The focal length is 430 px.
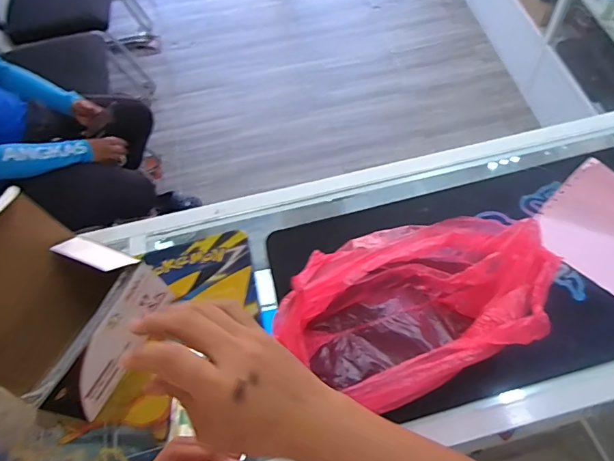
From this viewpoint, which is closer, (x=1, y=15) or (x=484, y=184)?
(x=484, y=184)

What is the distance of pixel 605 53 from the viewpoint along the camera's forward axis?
5.442 feet

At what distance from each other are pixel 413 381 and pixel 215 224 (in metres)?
0.38

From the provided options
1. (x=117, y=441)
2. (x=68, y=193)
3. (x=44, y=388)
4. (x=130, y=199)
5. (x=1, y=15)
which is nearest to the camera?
(x=44, y=388)

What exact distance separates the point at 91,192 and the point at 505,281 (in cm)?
136.9

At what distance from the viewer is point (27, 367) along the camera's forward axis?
20.60 inches

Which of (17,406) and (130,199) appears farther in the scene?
(130,199)

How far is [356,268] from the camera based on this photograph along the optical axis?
1.645 ft

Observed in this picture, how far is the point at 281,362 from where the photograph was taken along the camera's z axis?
303 millimetres

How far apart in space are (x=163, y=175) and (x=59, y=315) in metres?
1.67

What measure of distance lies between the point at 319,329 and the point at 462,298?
0.598ft

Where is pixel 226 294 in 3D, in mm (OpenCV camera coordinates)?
(-102, 86, 578)

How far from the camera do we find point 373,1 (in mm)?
2628

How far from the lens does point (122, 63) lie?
7.326 feet

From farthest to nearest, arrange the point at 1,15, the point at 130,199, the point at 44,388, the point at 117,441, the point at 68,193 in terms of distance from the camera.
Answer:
the point at 1,15
the point at 130,199
the point at 68,193
the point at 117,441
the point at 44,388

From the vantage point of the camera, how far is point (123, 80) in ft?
7.13

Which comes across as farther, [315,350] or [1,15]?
[1,15]

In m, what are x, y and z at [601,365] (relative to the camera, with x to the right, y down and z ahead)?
(0.362, 0.165, 0.477)

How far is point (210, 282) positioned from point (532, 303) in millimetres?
406

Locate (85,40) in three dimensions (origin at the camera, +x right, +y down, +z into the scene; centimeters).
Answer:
(-95.4, -82.1, 209.6)

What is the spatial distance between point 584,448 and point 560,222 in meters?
1.06

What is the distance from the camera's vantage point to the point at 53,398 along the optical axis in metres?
0.46

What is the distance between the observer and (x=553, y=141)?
648mm
